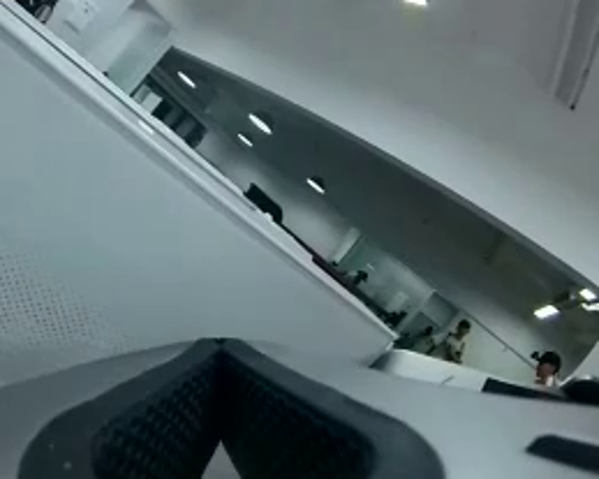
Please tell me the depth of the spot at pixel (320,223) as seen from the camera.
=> I'd say 552 centimetres.
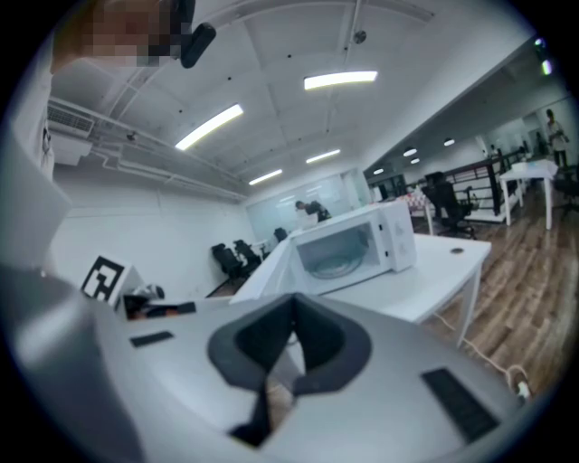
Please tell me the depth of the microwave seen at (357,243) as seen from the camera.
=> I'd say 64 centimetres.
